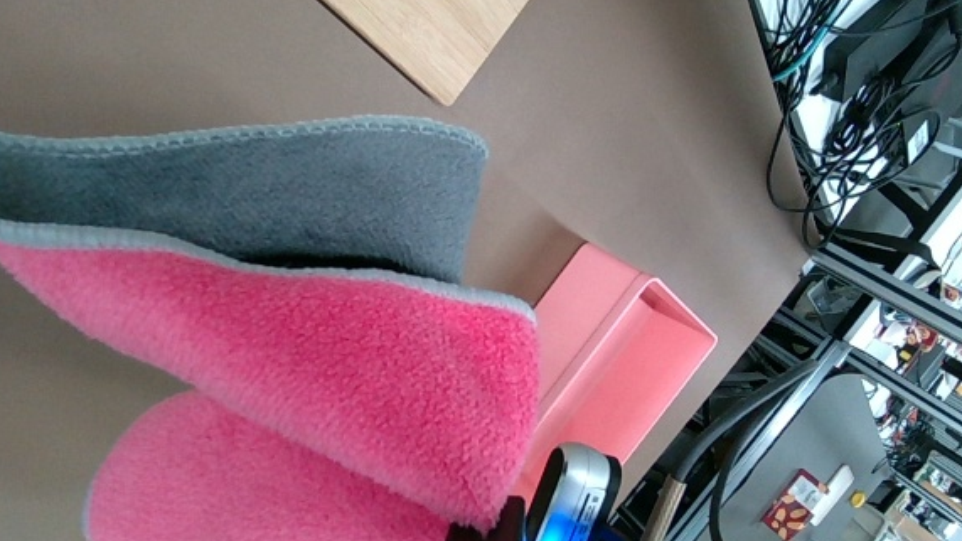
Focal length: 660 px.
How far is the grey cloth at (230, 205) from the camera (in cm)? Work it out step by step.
Real size ≈ 3.1 cm
Opposite edges: (226, 255), (237, 129)
Size in pixels = √((237 - 226)² + (255 - 129)²) = 126 px
Distance from the camera = focal length × real size / size in pixels = 660 × 3.1 / 126 = 16.2 cm
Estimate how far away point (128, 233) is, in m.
0.14
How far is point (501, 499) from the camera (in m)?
0.14
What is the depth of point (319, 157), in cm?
15.5
